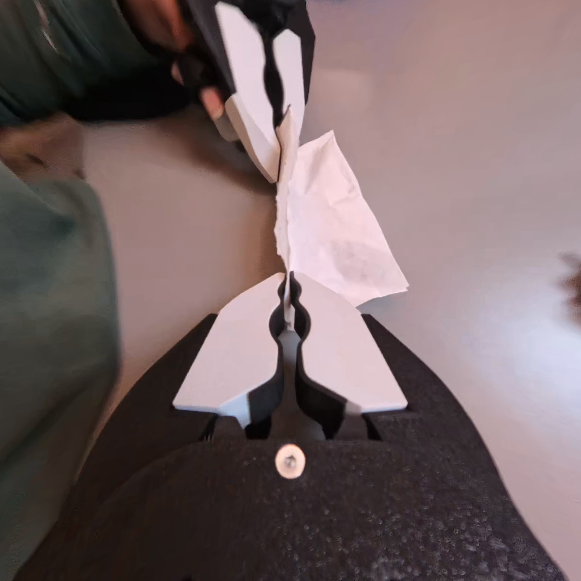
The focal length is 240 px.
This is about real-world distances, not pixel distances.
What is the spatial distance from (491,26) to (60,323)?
15.42 inches

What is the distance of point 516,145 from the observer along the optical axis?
0.161 m

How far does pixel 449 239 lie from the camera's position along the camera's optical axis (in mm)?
156

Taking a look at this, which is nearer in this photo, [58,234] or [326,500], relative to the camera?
[326,500]

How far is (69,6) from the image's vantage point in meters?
0.197

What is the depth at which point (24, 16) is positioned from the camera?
0.679 ft

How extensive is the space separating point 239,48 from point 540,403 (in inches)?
9.98

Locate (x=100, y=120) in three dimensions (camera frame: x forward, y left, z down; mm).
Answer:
(272, 212, -190)

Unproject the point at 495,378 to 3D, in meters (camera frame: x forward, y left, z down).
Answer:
(0.131, -0.110, 0.047)

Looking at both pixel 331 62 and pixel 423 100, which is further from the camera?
pixel 331 62

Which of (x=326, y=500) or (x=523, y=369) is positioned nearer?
(x=326, y=500)

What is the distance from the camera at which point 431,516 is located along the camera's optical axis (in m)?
0.043

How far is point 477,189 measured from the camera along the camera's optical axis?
15.9 cm

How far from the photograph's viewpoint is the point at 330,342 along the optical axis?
8.3 cm

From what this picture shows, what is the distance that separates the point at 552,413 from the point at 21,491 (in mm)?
315

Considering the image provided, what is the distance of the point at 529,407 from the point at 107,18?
400 mm

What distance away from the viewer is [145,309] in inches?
7.92
